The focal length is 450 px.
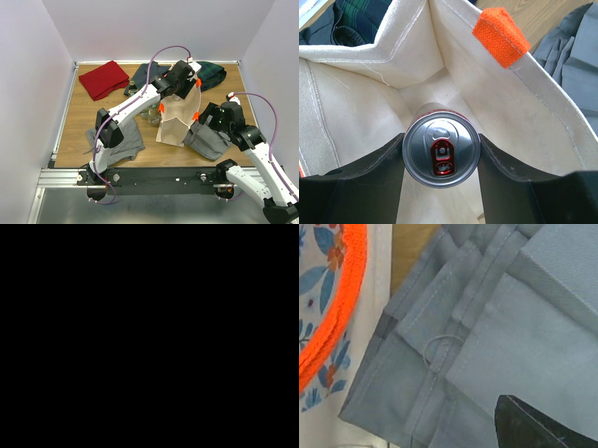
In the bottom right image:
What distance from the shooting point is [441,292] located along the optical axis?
300 mm

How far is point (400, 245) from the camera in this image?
33.6cm

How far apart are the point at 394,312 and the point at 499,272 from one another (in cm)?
8.5

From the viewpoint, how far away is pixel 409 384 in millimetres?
322

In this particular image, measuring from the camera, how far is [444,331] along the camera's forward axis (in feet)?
0.990

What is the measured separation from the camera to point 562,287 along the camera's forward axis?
0.802 feet

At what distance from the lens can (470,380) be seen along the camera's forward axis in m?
0.284

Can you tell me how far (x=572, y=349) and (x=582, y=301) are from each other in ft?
0.111

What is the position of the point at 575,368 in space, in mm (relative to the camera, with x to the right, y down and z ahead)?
(70, 18, 265)

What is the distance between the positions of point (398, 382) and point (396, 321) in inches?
1.72

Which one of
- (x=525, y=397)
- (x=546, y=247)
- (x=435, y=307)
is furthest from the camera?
(x=435, y=307)

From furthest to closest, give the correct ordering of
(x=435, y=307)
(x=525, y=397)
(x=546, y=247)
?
(x=435, y=307), (x=525, y=397), (x=546, y=247)

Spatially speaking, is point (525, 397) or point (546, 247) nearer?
point (546, 247)

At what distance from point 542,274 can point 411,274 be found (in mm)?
108

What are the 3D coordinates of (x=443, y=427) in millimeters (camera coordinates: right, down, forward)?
(-4, 61, 299)

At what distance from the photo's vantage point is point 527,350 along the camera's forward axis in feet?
0.895

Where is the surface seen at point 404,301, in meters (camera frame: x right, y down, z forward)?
(-0.032, -0.024, 0.320)

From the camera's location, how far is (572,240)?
0.250m

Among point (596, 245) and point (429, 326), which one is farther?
point (429, 326)

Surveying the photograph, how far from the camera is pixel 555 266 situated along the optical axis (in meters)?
0.246

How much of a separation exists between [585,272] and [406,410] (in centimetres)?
15.3

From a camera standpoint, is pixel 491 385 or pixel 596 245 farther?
pixel 491 385

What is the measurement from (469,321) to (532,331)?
4.0 cm
